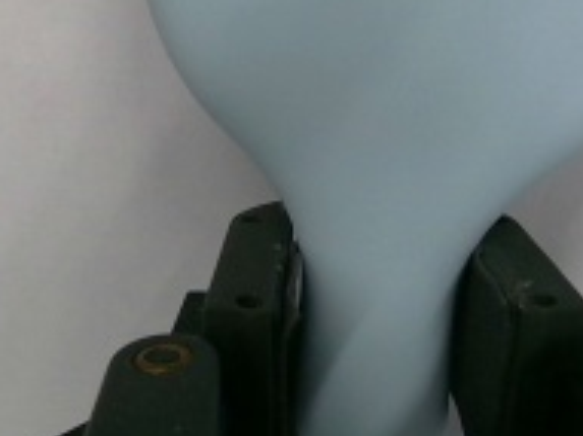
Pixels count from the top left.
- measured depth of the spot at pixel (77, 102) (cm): 12.5
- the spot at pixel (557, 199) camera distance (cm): 10.7
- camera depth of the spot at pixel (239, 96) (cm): 7.6
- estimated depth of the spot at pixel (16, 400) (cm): 12.4
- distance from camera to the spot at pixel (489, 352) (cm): 7.7
